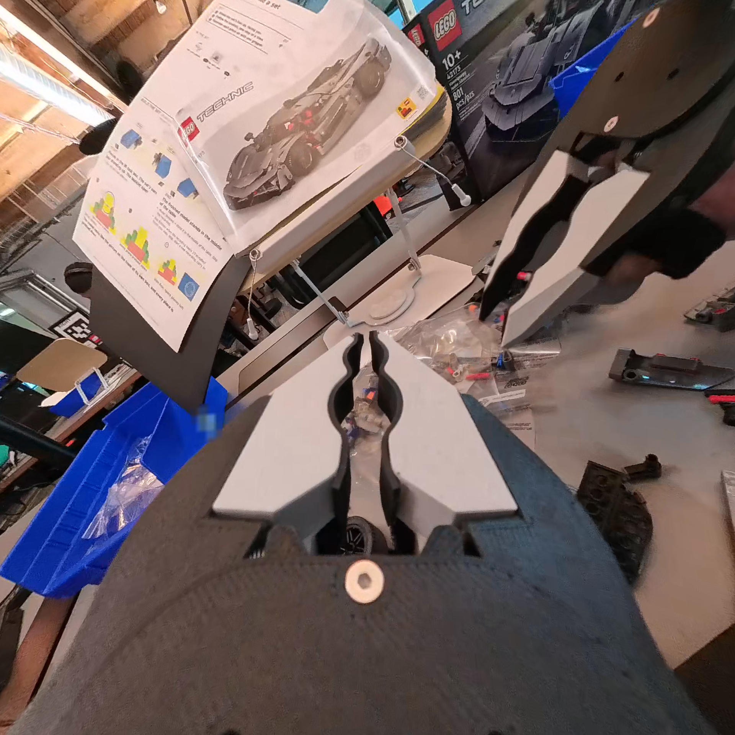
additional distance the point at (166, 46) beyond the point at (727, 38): 4.44 metres
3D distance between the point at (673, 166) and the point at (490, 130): 0.49 metres
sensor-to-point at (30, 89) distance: 2.78 metres
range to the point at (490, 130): 0.49 metres
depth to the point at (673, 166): 0.12 metres
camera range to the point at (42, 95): 2.94 metres
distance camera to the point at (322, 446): 0.08 metres
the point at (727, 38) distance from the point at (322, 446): 0.19 metres
